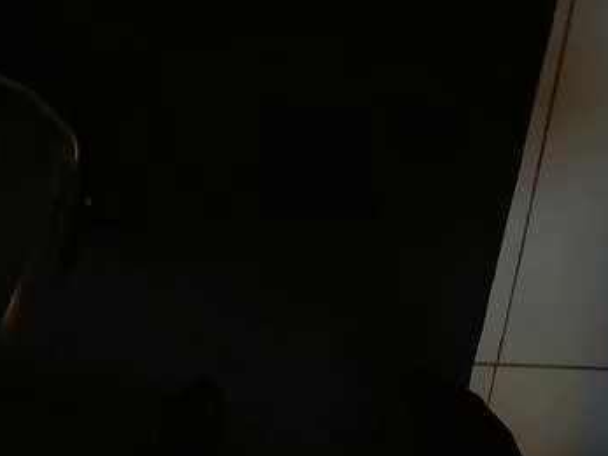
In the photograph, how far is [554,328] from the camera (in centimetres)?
69.0

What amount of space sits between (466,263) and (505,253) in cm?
4.8

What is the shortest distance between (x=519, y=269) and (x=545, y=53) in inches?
7.41

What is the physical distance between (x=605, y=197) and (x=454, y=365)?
0.21m

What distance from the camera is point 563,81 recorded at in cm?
64.4

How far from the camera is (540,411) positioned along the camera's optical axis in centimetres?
70.8

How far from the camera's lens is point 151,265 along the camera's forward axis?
1.825 feet

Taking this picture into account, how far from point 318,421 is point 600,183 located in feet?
1.11

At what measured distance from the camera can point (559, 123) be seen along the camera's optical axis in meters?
0.65

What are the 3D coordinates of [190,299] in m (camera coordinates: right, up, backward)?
(-0.093, -0.058, -0.568)

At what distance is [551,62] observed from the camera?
2.088 feet

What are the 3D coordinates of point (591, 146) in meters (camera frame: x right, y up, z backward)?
(0.257, 0.072, -0.667)

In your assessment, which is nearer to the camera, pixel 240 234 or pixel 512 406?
pixel 240 234

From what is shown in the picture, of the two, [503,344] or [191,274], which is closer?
[191,274]

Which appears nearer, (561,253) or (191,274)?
(191,274)

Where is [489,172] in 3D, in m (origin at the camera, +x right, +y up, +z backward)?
(0.157, 0.046, -0.626)

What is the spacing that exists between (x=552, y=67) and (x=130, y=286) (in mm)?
403

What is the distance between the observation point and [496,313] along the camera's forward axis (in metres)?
0.67

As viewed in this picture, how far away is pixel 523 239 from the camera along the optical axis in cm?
66.2

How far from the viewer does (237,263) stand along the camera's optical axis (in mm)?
574

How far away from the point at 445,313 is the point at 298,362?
0.14 meters
